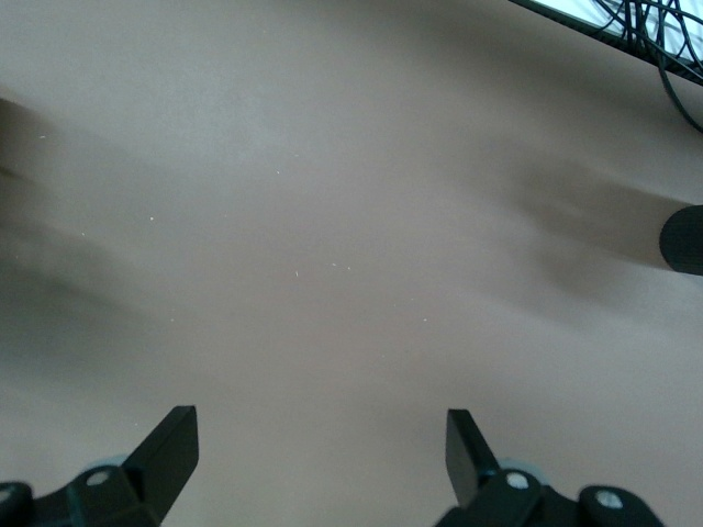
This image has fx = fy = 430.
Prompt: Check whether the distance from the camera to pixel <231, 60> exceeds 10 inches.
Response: Yes

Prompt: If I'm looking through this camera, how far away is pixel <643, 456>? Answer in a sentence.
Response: From the lens, pixel <643, 456> is about 24.4 inches away.

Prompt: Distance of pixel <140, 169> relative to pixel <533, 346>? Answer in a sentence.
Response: The distance of pixel <533, 346> from pixel <140, 169> is about 24.1 inches.

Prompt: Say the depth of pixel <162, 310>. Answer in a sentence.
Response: Relative to the camera, pixel <162, 310> sits at a depth of 24.1 inches.

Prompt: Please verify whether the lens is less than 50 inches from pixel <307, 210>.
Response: Yes

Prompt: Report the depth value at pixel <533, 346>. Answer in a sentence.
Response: From the lens, pixel <533, 346> is about 23.9 inches away.

